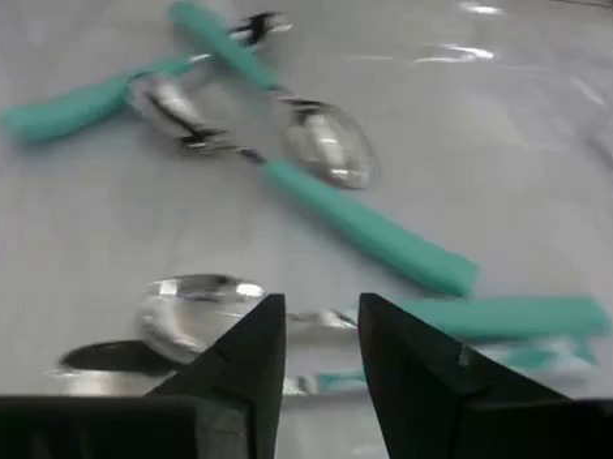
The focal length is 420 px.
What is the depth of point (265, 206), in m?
0.205
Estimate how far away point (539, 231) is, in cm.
22.6
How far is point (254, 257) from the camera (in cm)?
18.5
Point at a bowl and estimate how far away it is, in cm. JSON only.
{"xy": [202, 310], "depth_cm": 14.2}
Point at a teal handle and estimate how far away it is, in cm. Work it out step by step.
Position in the image: (513, 320)
Endpoints: (503, 298), (504, 340)
Apparent size = sqrt((504 - 503)^2 + (340 - 298)^2) = 42 px
Actual size: about 1.8 cm
Depth = focal length * actual size / apparent size = 420 * 1.8 / 42 = 18.0 cm
